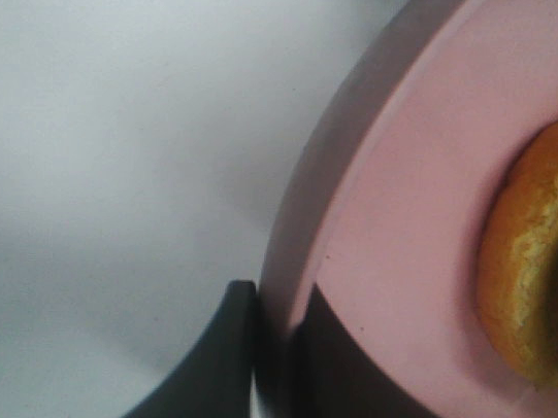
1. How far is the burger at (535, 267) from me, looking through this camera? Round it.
0.14 meters
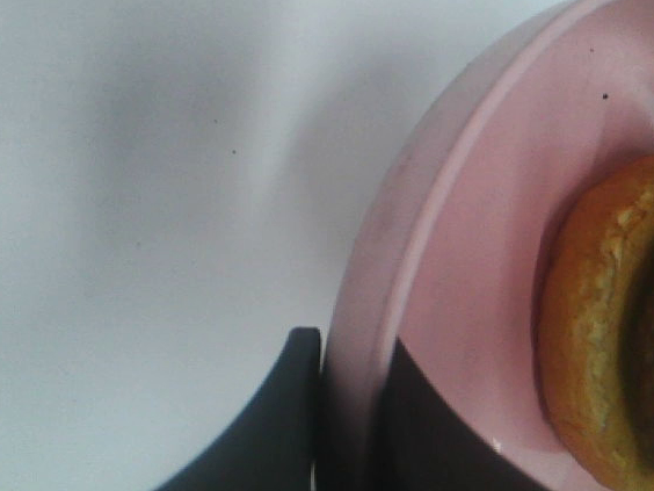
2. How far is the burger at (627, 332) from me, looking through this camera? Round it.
0.14 meters
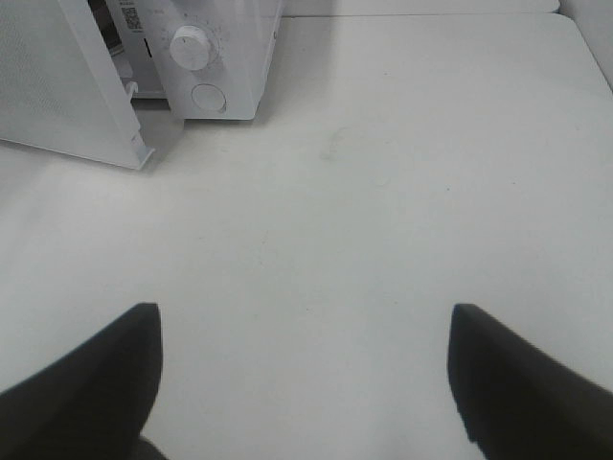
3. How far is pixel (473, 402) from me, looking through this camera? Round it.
0.11 meters
